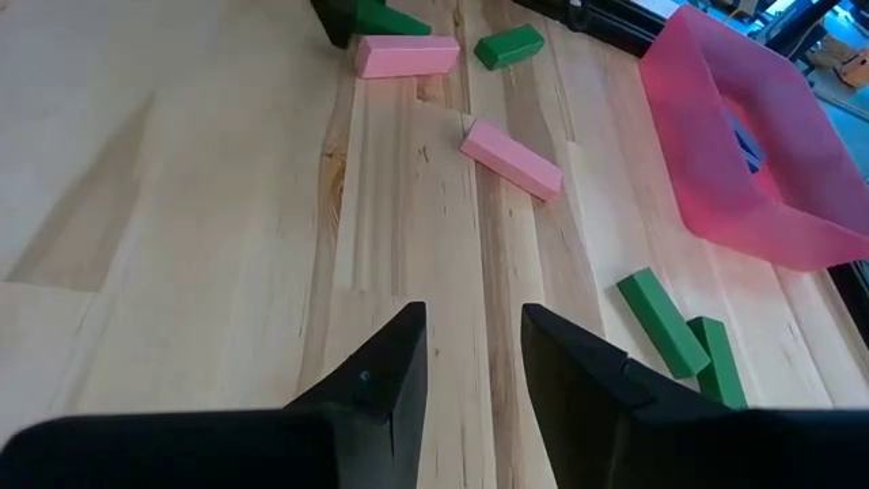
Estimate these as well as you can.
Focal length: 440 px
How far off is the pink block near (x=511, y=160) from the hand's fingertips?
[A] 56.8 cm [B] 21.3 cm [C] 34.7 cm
B
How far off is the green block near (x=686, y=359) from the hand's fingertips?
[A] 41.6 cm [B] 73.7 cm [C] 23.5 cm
C
